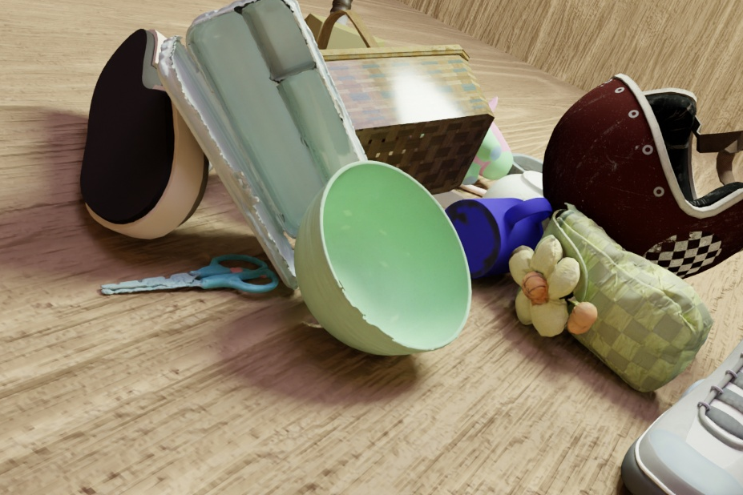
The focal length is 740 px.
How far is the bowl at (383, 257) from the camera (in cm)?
55.4
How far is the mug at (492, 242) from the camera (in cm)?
74.8
